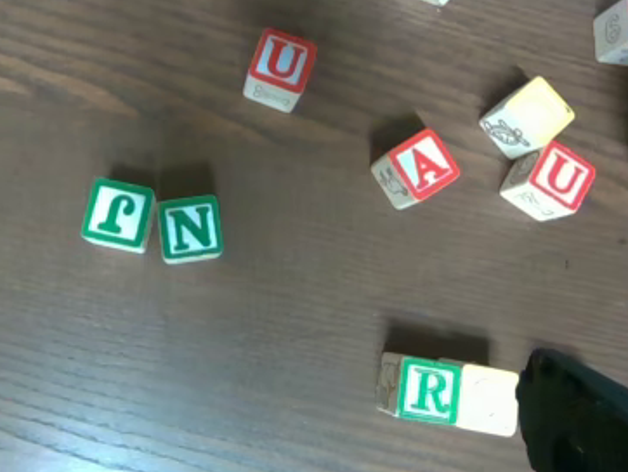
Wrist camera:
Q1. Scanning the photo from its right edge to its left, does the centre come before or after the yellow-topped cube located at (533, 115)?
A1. After.

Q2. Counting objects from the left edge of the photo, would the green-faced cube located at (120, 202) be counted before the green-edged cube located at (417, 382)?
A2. Yes.

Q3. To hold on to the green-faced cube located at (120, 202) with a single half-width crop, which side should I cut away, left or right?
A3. Right.

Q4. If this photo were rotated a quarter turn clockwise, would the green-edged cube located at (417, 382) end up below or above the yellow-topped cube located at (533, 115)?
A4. Above.

